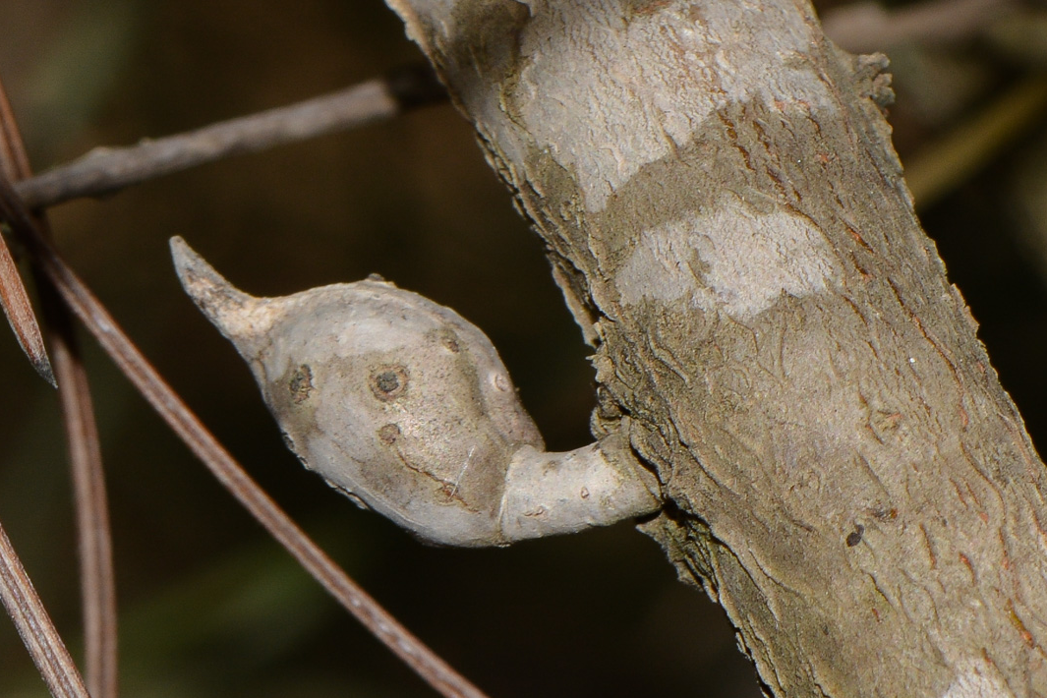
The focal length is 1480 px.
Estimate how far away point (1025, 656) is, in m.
0.051
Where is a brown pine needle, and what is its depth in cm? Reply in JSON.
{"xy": [303, 545], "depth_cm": 6.6}
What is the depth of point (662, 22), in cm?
5.7
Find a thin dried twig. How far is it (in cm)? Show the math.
Location: (233, 138)
Edges: (23, 196), (439, 84)
Size in pixels = sqrt((439 - 23)^2 + (196 - 84)^2) = 431 px
Actual size ≈ 2.2 cm
Distance from the camera = focal length * actual size / size in pixels = 1480 * 2.2 / 431 = 7.6 cm
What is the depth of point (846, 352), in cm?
5.3
